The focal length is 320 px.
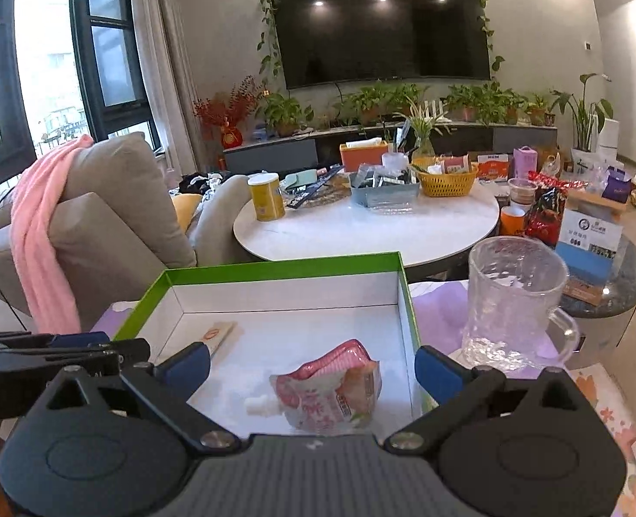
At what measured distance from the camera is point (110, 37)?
4.658 feet

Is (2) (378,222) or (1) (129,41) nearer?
(2) (378,222)

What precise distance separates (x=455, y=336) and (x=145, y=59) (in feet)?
7.745

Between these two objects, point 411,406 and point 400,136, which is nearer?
point 411,406

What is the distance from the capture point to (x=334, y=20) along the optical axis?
1.846 metres

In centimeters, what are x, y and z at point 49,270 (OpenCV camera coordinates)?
(-42.5, 1.5, 37.8)

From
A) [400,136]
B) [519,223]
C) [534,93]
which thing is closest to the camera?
[519,223]

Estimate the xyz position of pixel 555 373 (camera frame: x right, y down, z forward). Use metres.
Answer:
(0.071, 0.033, 0.072)

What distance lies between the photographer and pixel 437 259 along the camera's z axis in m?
0.599

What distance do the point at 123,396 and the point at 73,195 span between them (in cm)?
52.6

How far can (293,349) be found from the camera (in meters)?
0.314

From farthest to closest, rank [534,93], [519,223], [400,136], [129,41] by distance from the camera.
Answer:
[534,93], [129,41], [400,136], [519,223]

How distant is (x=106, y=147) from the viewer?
44.7 centimetres

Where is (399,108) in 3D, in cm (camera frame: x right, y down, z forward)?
(58.7, -107.5, 208.9)

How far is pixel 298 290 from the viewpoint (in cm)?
35.0

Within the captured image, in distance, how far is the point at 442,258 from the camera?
0.601 m

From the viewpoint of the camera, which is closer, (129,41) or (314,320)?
(314,320)

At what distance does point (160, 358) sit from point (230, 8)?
2545 mm

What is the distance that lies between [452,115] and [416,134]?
1.437 meters

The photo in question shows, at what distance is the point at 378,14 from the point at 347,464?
100.18 inches

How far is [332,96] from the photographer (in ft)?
7.137

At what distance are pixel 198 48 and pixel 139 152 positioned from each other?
216.6 centimetres

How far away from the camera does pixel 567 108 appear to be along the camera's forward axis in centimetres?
190.0
